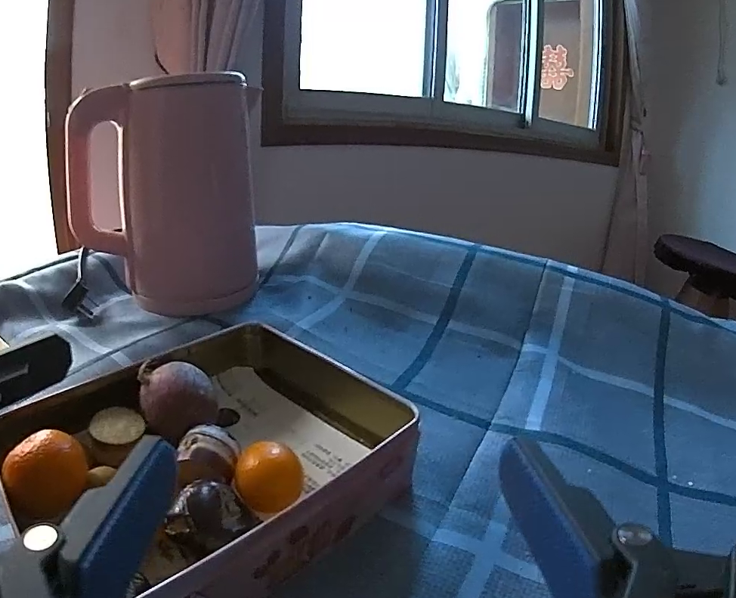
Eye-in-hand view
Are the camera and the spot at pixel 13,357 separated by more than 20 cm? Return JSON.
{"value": false}
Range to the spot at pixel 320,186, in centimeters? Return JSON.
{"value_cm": 127.9}
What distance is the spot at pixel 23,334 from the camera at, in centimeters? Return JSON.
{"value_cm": 33.9}
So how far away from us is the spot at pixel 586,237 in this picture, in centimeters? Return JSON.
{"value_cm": 215.4}
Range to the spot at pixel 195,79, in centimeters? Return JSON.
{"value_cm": 34.9}
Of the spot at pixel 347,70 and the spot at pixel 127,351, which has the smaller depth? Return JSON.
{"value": "spot at pixel 127,351"}
